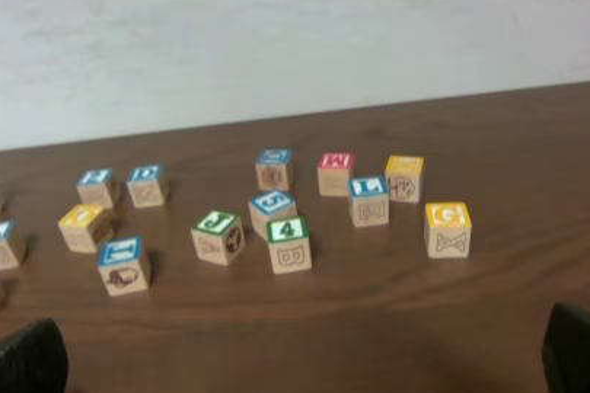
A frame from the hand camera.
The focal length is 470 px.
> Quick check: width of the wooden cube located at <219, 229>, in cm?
About 4.1 cm across.
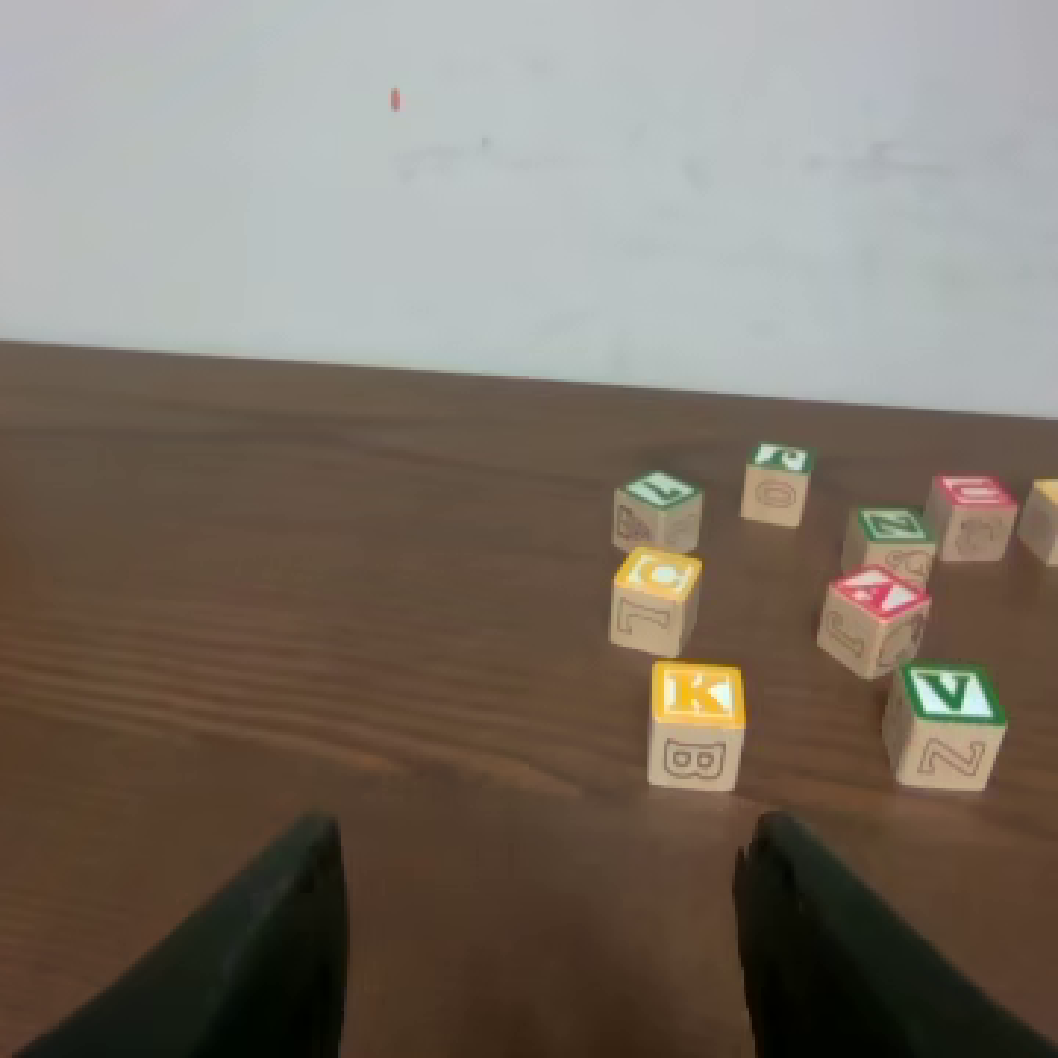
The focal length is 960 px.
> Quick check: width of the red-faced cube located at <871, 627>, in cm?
About 4.0 cm across.
